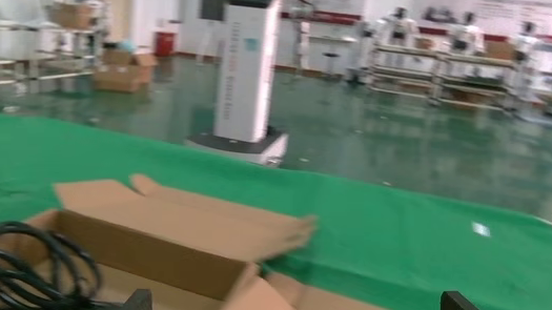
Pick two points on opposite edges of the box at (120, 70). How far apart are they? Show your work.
Actual size ≈ 74.7 cm
Opposite edges: (97, 68), (152, 73)
Apparent size = √((152 − 97)² + (73 − 68)²) = 55 px
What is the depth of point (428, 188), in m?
3.03
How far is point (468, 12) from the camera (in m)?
6.19
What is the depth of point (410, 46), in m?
5.97
